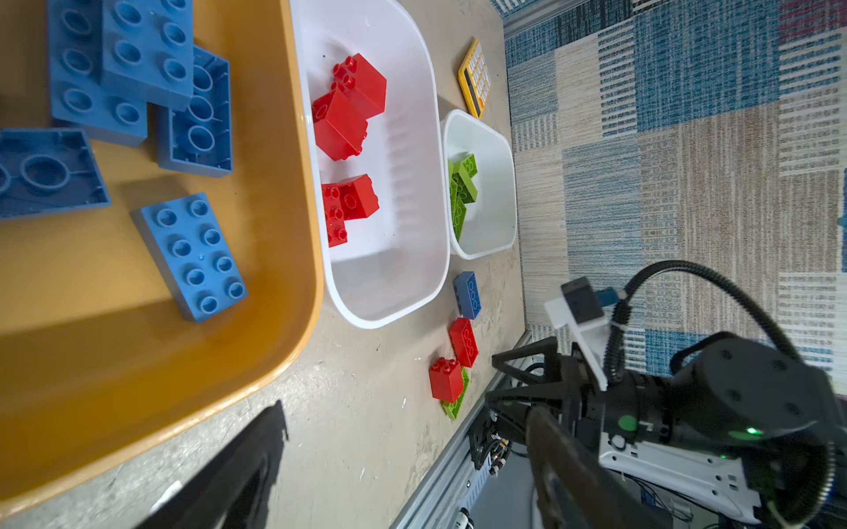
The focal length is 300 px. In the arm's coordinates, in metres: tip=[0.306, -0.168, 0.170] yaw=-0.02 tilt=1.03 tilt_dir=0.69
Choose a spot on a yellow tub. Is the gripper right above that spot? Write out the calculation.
Yellow tub: at (113, 373)
Going straight down, the gripper lands at: (257, 378)
Offset right in the picture ≈ -0.045 m
Offset up in the picture ≈ 0.002 m
Picture right, in the arm's axes = (cos(yaw), sin(yaw)) = (cos(-0.02), sin(-0.02)) = (1.000, -0.020)
Picture up, in the arm's axes = (-sin(yaw), cos(yaw)) = (0.020, 1.000)
Move = offset right × picture right + offset up × picture up = -0.045 × (1.000, -0.020) + 0.002 × (0.020, 1.000) = (-0.045, 0.003) m
New position = tip + move = (0.306, -0.168) + (-0.045, 0.003) = (0.261, -0.165) m
Length of the move = √((-0.045)² + 0.003²) = 0.045 m
Lined up (within 0.02 m)? 0.045 ≥ 0.02, so no
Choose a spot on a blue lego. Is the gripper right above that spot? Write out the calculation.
Blue lego: at (178, 226)
Going straight down, the gripper lands at: (257, 378)
Offset right in the picture ≈ -0.028 m
Offset up in the picture ≈ 0.074 m
Picture right, in the arm's axes = (cos(yaw), sin(yaw)) = (cos(-0.02), sin(-0.02)) = (1.000, -0.020)
Picture up, in the arm's axes = (-sin(yaw), cos(yaw)) = (0.020, 1.000)
Move = offset right × picture right + offset up × picture up = -0.028 × (1.000, -0.020) + 0.074 × (0.020, 1.000) = (-0.027, 0.075) m
New position = tip + move = (0.306, -0.168) + (-0.027, 0.075) = (0.279, -0.093) m
Length of the move = √((-0.027)² + 0.075²) = 0.080 m
Lined up (within 0.02 m)? 0.080 ≥ 0.02, so no
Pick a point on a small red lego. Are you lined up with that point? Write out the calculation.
Small red lego: at (463, 338)
Going straight down, the gripper lands at: (257, 378)
Offset right in the picture ≈ 0.322 m
Offset up in the picture ≈ -0.018 m (as if seen from straight overhead; perspective puts the point's pixel above the landing spot)
Picture right, in the arm's axes = (cos(yaw), sin(yaw)) = (cos(-0.02), sin(-0.02)) = (1.000, -0.020)
Picture up, in the arm's axes = (-sin(yaw), cos(yaw)) = (0.020, 1.000)
Move = offset right × picture right + offset up × picture up = 0.322 × (1.000, -0.020) + (-0.018) × (0.020, 1.000) = (0.322, -0.024) m
New position = tip + move = (0.306, -0.168) + (0.322, -0.024) = (0.628, -0.192) m
Length of the move = √(0.322² + (-0.024)²) = 0.323 m
Lined up (within 0.02 m)? 0.323 ≥ 0.02, so no
